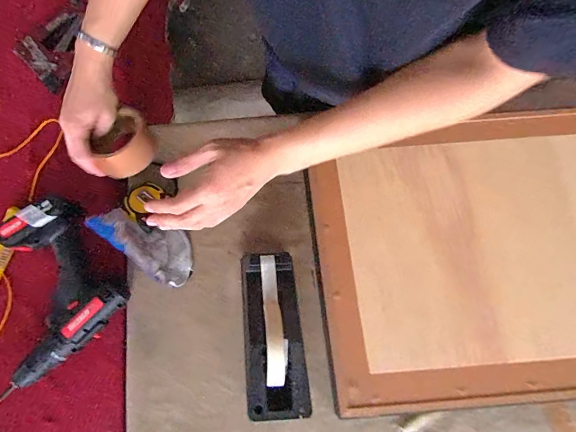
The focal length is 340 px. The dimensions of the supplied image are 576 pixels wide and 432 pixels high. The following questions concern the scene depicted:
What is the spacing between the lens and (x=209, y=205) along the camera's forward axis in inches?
15.00

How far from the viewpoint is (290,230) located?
1.843 feet

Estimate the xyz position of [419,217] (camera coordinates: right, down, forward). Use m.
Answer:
(0.202, 0.001, 0.567)

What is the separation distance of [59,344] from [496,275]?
644 mm

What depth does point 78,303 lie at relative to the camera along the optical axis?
472 mm

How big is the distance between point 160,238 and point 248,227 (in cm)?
14.0

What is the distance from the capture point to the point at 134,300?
50.8 cm

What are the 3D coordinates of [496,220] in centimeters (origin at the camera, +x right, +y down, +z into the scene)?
(32.5, 0.5, 59.0)

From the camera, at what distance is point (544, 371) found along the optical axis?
54.5 centimetres

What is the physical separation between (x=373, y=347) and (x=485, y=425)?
7.23 inches

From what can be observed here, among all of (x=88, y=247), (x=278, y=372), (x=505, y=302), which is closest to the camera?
(x=278, y=372)

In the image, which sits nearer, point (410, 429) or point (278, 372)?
point (278, 372)

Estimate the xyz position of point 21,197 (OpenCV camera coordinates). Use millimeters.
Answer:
(-471, -32, 555)

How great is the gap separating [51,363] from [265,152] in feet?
1.362

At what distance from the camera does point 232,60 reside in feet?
4.429

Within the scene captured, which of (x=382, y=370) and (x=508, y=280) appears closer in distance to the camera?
(x=382, y=370)

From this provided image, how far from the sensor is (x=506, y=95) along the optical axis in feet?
1.113

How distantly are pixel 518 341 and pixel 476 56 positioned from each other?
0.422m

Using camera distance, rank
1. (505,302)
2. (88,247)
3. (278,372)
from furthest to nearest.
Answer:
(505,302)
(88,247)
(278,372)

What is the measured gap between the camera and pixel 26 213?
0.451 m

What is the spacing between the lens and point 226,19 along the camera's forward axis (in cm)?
130.6

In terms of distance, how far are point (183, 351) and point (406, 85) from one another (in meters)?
0.449

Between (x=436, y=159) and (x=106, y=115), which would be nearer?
(x=106, y=115)
